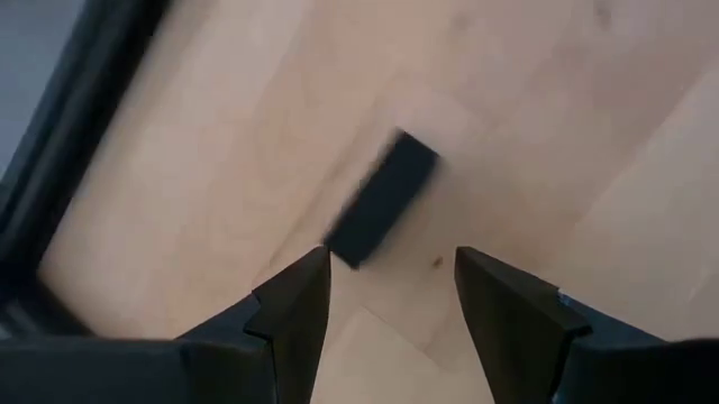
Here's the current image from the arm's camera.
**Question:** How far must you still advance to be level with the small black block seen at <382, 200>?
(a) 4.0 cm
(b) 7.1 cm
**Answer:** (a)

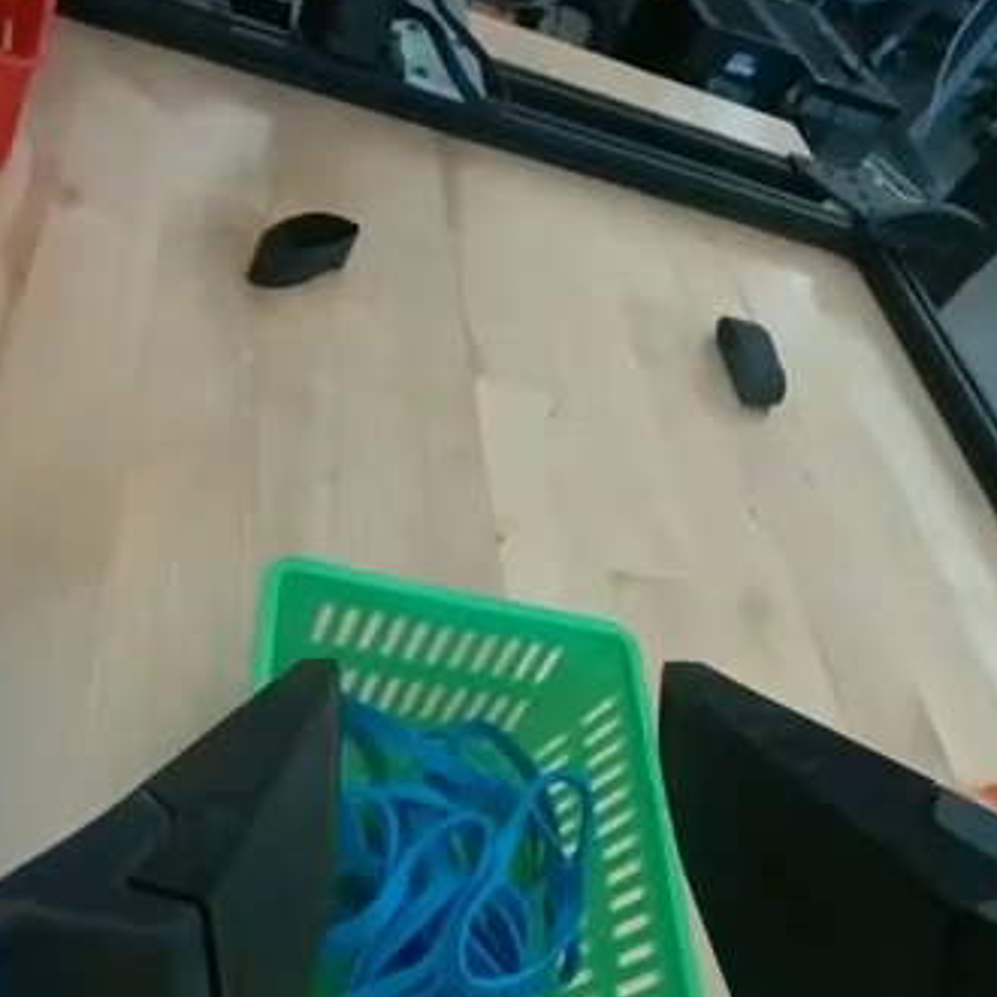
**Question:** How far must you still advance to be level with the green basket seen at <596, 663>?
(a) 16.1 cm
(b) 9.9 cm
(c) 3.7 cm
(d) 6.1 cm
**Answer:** (a)

